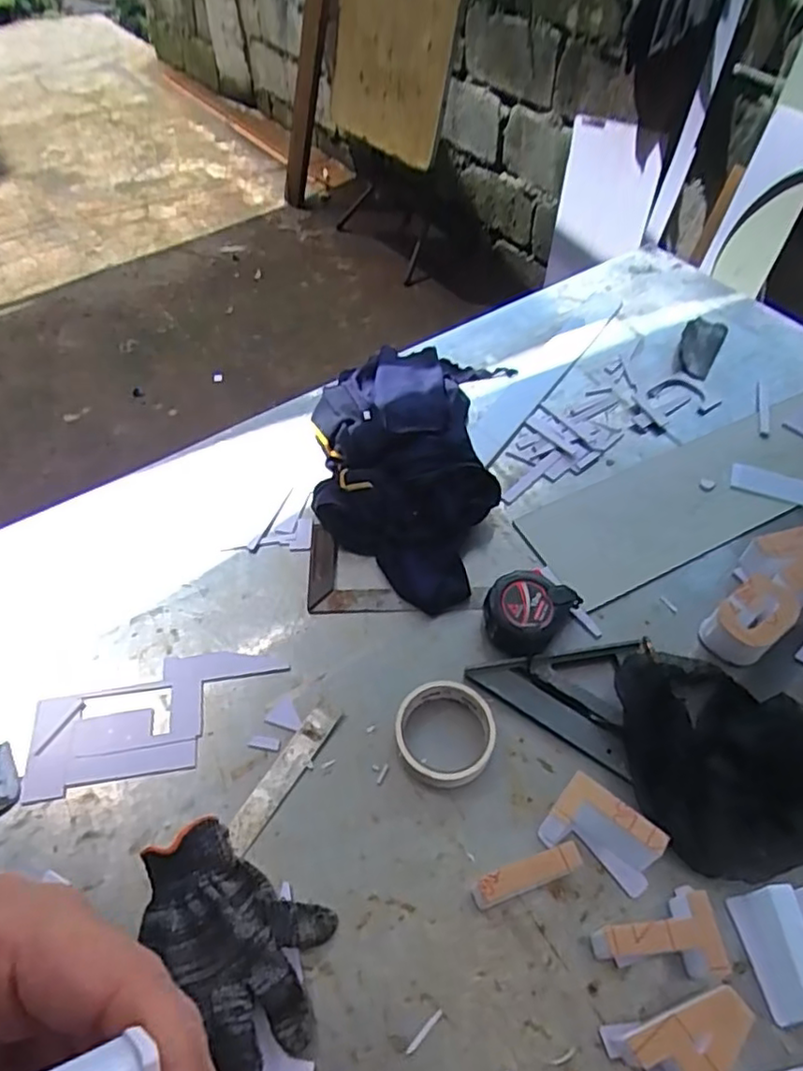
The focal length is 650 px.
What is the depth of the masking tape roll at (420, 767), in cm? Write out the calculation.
Endpoints: (447, 680), (447, 789)
Physical size ≈ 9.8 cm
Size in the image = 789 - 680 = 109 px
Depth = focal length · physical size / size in the image = 650 · 9.8 / 109 = 58.4 cm
